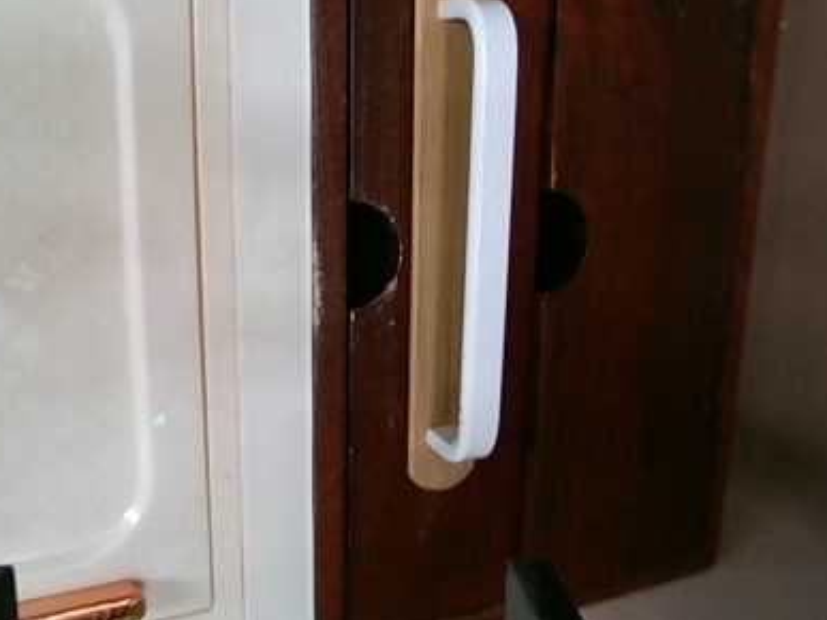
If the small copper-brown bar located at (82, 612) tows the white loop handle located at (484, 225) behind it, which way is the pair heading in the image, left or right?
left

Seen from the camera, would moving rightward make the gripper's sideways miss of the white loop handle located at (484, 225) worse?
no

